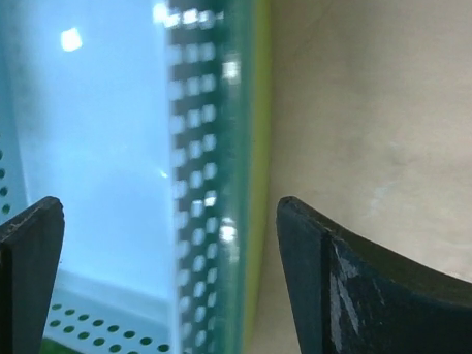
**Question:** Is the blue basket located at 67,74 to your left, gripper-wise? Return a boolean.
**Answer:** true

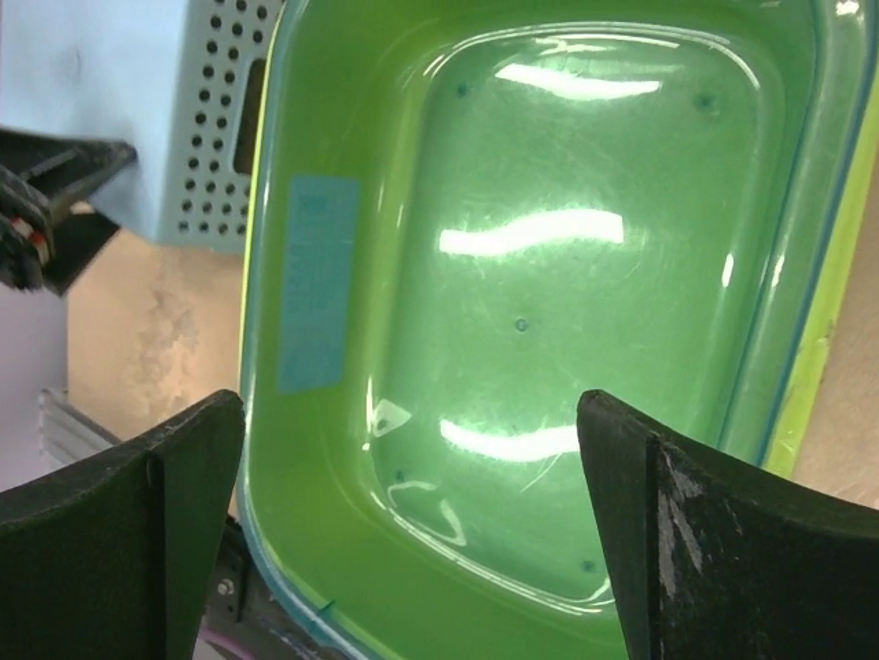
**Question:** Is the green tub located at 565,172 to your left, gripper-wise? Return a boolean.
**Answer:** false

